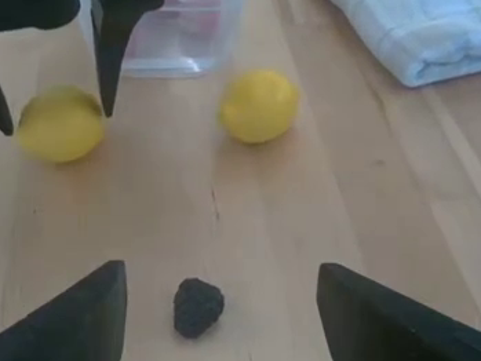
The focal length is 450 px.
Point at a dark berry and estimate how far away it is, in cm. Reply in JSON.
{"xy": [199, 301], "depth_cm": 20.8}
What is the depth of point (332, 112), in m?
0.300
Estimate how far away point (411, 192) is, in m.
0.261
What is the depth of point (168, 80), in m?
0.320
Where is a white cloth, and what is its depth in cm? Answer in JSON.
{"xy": [447, 25], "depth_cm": 29.8}
